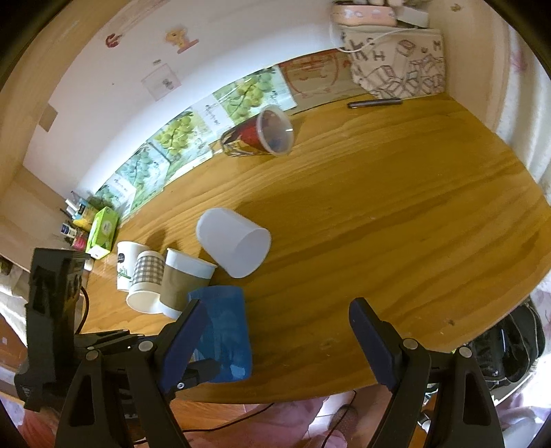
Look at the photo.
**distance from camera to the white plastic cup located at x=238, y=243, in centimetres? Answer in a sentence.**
The depth of the white plastic cup located at x=238, y=243 is 22.1 cm.

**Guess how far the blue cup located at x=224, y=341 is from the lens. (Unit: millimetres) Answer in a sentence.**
Measured from the camera, the blue cup located at x=224, y=341 is 182 mm away.

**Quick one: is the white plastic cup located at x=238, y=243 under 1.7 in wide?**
No.

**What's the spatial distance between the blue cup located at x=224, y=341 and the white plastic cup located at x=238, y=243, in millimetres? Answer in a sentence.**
The direct distance between the blue cup located at x=224, y=341 and the white plastic cup located at x=238, y=243 works out to 101 mm.

